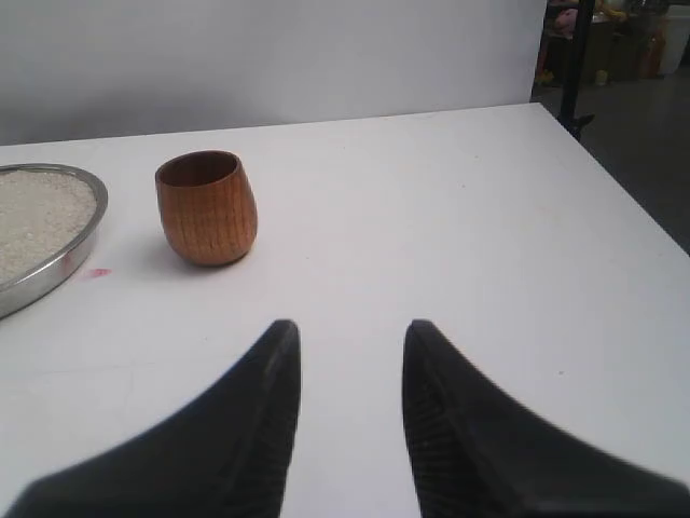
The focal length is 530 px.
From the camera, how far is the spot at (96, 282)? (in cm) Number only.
43.4
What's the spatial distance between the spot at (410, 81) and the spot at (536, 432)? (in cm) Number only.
65.6
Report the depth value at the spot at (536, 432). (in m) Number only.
0.071
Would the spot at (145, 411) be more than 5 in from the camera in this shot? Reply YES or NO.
YES
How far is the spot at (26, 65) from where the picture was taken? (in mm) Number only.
675
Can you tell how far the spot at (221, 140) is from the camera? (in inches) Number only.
25.7
